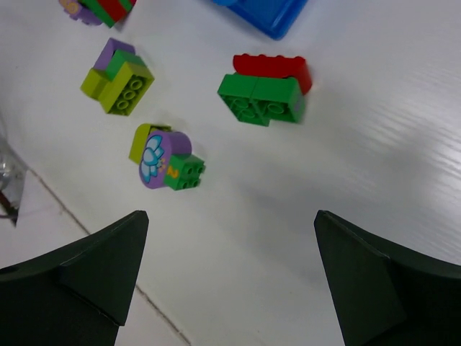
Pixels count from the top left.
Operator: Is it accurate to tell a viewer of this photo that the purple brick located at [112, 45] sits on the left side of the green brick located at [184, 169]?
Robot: yes
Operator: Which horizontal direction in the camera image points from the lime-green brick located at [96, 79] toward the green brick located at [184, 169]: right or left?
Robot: right
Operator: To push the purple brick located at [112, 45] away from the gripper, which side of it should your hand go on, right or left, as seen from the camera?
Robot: right
